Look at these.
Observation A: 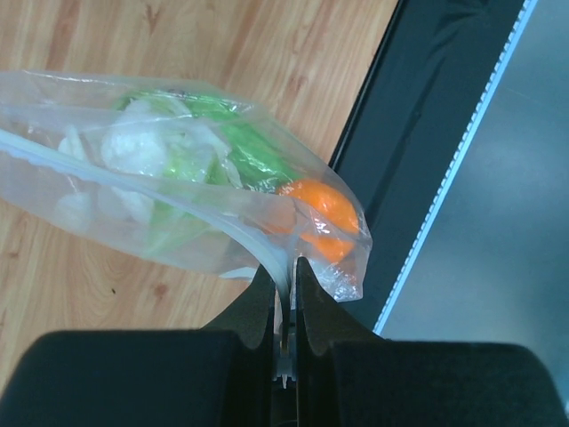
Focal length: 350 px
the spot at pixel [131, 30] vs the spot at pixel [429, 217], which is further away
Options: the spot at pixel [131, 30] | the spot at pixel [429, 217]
the spot at pixel [429, 217]
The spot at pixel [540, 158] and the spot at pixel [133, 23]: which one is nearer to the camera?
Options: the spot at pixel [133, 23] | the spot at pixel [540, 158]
the spot at pixel [133, 23]
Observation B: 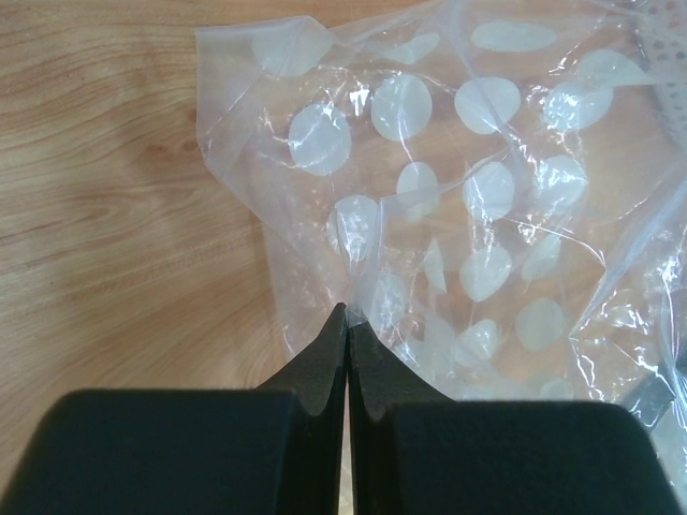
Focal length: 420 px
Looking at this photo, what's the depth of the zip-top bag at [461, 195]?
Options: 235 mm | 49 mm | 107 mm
235 mm
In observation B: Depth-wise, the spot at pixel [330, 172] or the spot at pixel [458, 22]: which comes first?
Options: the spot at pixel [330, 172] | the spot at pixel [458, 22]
the spot at pixel [330, 172]
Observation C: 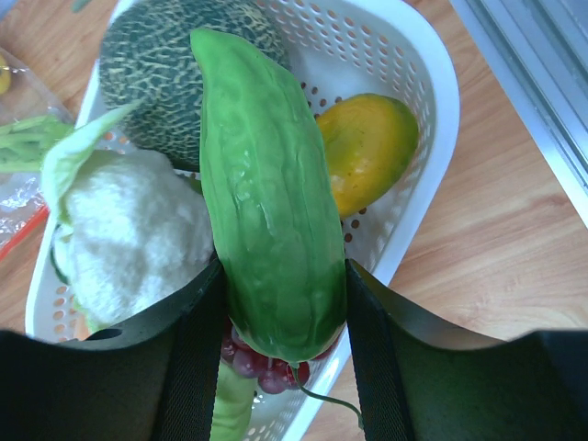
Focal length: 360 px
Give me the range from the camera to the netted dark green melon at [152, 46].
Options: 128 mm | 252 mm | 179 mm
179 mm
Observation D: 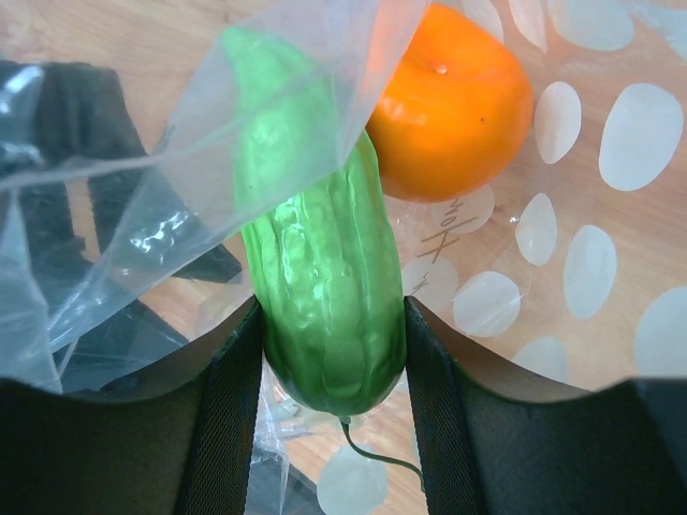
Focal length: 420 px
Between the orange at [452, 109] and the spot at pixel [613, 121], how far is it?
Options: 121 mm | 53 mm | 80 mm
121 mm
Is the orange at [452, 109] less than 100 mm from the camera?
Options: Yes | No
No
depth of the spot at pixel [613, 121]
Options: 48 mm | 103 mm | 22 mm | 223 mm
223 mm
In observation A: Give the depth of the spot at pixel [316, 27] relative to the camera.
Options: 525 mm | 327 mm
327 mm
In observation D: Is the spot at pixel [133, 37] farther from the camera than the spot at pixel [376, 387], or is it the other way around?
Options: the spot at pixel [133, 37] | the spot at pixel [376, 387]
the spot at pixel [133, 37]
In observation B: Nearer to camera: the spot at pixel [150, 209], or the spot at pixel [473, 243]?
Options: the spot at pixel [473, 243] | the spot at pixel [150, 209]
the spot at pixel [150, 209]
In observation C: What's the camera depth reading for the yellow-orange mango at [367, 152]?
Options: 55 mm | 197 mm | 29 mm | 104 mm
197 mm
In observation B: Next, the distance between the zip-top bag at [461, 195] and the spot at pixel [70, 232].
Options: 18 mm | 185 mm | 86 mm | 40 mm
185 mm
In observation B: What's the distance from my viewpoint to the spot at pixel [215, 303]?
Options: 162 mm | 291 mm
162 mm
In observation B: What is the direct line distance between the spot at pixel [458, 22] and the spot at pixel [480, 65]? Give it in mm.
27 mm
